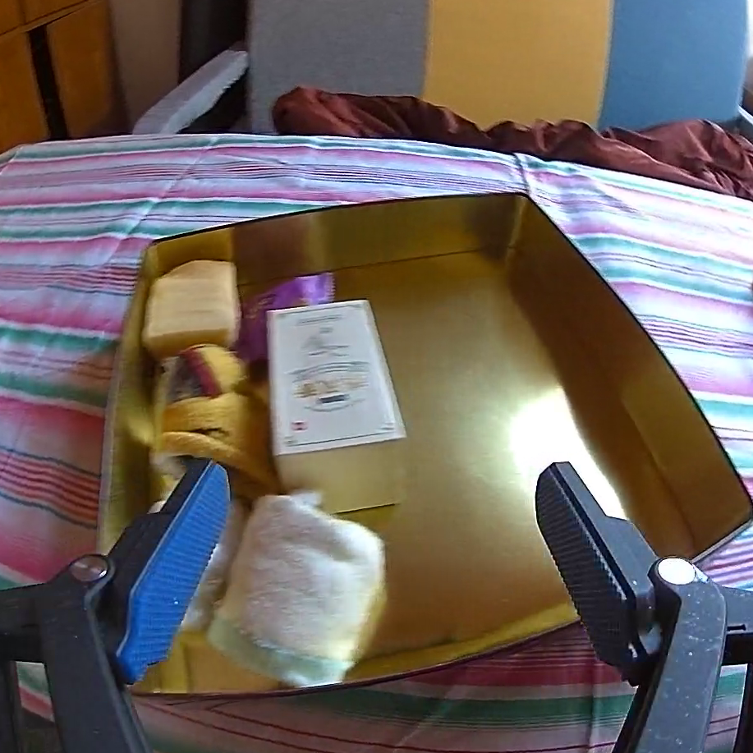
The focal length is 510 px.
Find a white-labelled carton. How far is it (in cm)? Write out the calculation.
Location: (335, 387)
Opposite edges: (271, 417), (396, 398)
Size in the image = √((396 - 271)² + (417 - 398)²) = 126 px
Actual size ≈ 5.4 cm
Depth = focal length · actual size / size in the image = 510 · 5.4 / 126 = 21.9 cm
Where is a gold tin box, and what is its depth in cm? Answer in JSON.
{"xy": [548, 379], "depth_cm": 29.8}
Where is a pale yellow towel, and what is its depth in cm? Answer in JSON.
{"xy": [301, 585], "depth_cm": 16.3}
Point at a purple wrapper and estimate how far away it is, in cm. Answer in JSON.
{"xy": [293, 293], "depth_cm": 30.4}
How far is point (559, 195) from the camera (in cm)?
47.5
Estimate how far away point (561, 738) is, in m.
0.151
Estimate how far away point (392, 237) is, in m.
0.362
